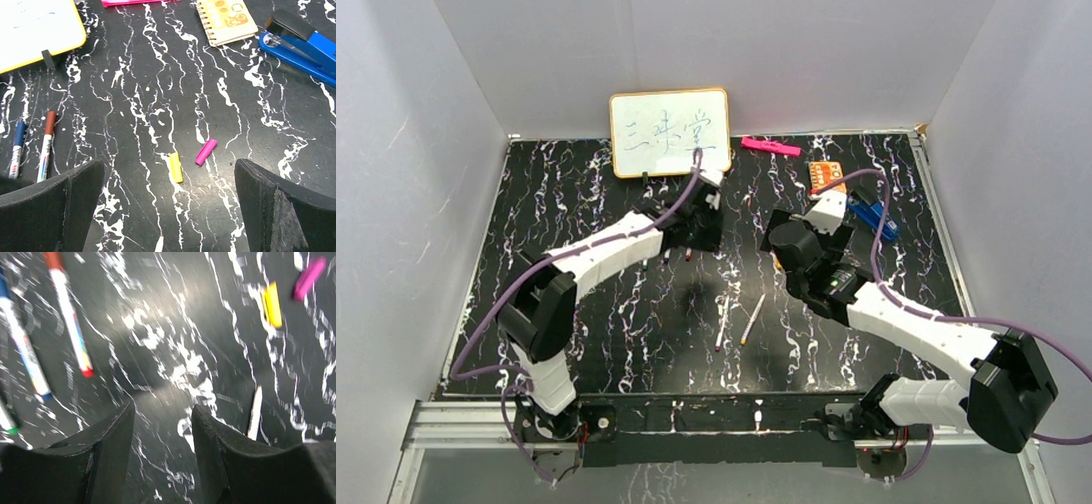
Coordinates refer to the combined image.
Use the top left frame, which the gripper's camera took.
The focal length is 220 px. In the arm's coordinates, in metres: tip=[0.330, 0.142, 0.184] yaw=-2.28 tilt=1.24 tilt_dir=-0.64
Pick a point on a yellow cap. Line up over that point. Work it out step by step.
Yellow cap: pixel (176, 168)
Spot straight below the gripper: (195, 191)
Offset right in the image: about -0.023 m
Offset up in the image: about 0.032 m
Image right, in the arm's axes = (cos(yaw), sin(yaw)) = (cos(-2.28), sin(-2.28)) = (-0.651, -0.759)
Image up, in the arm's axes = (-sin(yaw), cos(yaw)) = (0.759, -0.651)
Move = offset right * image right + offset up * image up = -0.023 * (-0.651, -0.759) + 0.032 * (0.759, -0.651) = (0.039, -0.003) m
New position = tip + move = (0.330, 0.142) + (0.039, -0.003) = (0.369, 0.139) m
Distance to move = sqrt(0.039^2 + (-0.003)^2) = 0.039 m
Lined up to begin with (within 0.02 m)? 0.039 >= 0.02, so no
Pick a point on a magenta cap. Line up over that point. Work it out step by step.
Magenta cap: pixel (205, 152)
Spot straight below the gripper: (195, 191)
Offset right in the image: about 0.017 m
Offset up in the image: about 0.052 m
Image right, in the arm's axes = (cos(yaw), sin(yaw)) = (cos(-2.28), sin(-2.28)) = (-0.651, -0.759)
Image up, in the arm's axes = (-sin(yaw), cos(yaw)) = (0.759, -0.651)
Move = offset right * image right + offset up * image up = 0.017 * (-0.651, -0.759) + 0.052 * (0.759, -0.651) = (0.028, -0.047) m
New position = tip + move = (0.330, 0.142) + (0.028, -0.047) = (0.358, 0.095) m
Distance to move = sqrt(0.028^2 + (-0.047)^2) = 0.055 m
Lined up to begin with (within 0.02 m)? 0.055 >= 0.02, so no
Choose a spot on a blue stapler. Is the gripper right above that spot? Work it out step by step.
Blue stapler: pixel (308, 48)
Spot straight below the gripper: (195, 191)
Offset right in the image: about 0.170 m
Offset up in the image: about 0.187 m
Image right, in the arm's axes = (cos(yaw), sin(yaw)) = (cos(-2.28), sin(-2.28)) = (-0.651, -0.759)
Image up, in the arm's axes = (-sin(yaw), cos(yaw)) = (0.759, -0.651)
Move = offset right * image right + offset up * image up = 0.170 * (-0.651, -0.759) + 0.187 * (0.759, -0.651) = (0.031, -0.251) m
New position = tip + move = (0.330, 0.142) + (0.031, -0.251) = (0.361, -0.109) m
Distance to move = sqrt(0.031^2 + (-0.251)^2) = 0.253 m
Lined up (within 0.02 m)? 0.253 >= 0.02, so no
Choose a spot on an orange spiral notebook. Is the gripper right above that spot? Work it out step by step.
Orange spiral notebook: pixel (226, 19)
Spot straight below the gripper: (195, 191)
Offset right in the image: about 0.064 m
Offset up in the image: about 0.288 m
Image right, in the arm's axes = (cos(yaw), sin(yaw)) = (cos(-2.28), sin(-2.28)) = (-0.651, -0.759)
Image up, in the arm's axes = (-sin(yaw), cos(yaw)) = (0.759, -0.651)
Move = offset right * image right + offset up * image up = 0.064 * (-0.651, -0.759) + 0.288 * (0.759, -0.651) = (0.177, -0.236) m
New position = tip + move = (0.330, 0.142) + (0.177, -0.236) = (0.507, -0.094) m
Distance to move = sqrt(0.177^2 + (-0.236)^2) = 0.295 m
Lined up (within 0.02 m)? 0.295 >= 0.02, so no
